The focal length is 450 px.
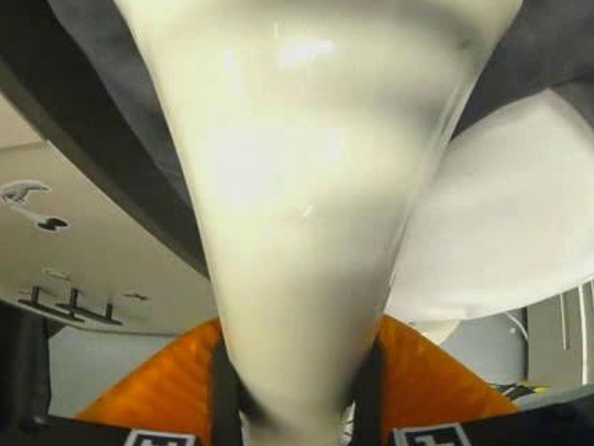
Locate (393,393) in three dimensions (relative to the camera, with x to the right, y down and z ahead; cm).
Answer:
(2.2, 4.8, 9.8)

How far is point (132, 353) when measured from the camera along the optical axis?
1.27 m

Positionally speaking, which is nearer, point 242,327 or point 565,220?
point 242,327

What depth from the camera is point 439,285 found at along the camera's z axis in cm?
33.2

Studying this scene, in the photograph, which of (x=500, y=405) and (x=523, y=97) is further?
(x=523, y=97)

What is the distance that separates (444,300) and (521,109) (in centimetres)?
20.2

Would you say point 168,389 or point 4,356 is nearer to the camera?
point 168,389

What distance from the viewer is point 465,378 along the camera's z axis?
0.10 meters

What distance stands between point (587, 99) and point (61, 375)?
1676 millimetres

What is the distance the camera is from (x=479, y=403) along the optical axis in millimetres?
90

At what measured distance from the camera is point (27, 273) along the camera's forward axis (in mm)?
551

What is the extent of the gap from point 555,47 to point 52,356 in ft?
5.55

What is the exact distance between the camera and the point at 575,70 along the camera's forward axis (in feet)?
0.55

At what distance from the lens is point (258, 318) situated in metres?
0.11

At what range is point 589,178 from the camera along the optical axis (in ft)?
0.75

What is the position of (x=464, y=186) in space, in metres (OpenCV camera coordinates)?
(0.096, -0.021, 0.246)

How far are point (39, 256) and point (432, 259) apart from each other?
0.43m

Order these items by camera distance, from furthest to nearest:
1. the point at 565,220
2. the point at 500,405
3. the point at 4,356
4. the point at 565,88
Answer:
1. the point at 4,356
2. the point at 565,220
3. the point at 565,88
4. the point at 500,405

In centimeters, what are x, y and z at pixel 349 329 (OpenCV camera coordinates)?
(1.3, 3.1, 10.8)

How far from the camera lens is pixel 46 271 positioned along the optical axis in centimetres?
53.2

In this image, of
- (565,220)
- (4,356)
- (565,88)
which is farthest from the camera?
(4,356)

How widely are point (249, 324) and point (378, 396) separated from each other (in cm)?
3.7

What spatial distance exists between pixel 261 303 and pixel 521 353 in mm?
1222
